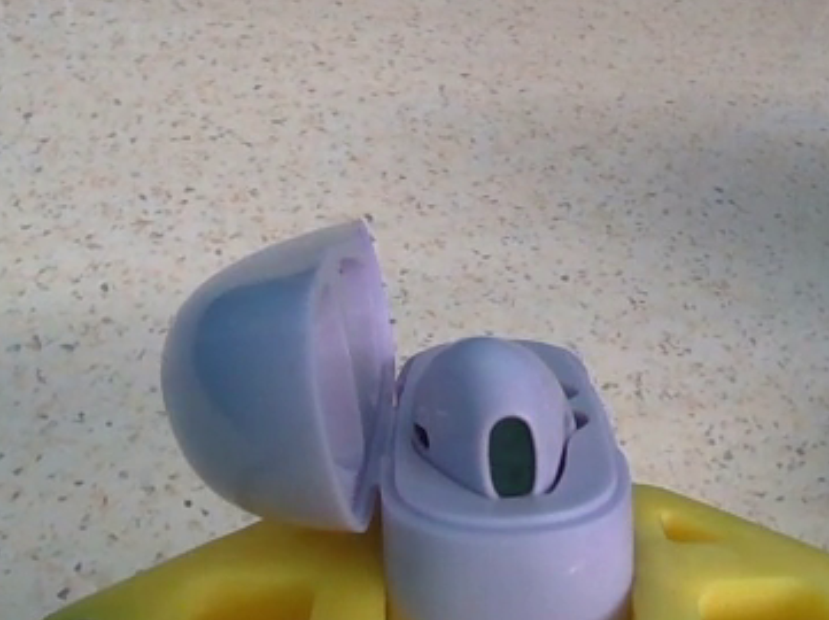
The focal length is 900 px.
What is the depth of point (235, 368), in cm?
6.7
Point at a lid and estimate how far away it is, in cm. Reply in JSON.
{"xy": [281, 352], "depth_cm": 6.6}
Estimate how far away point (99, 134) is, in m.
0.347
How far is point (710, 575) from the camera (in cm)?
7.2
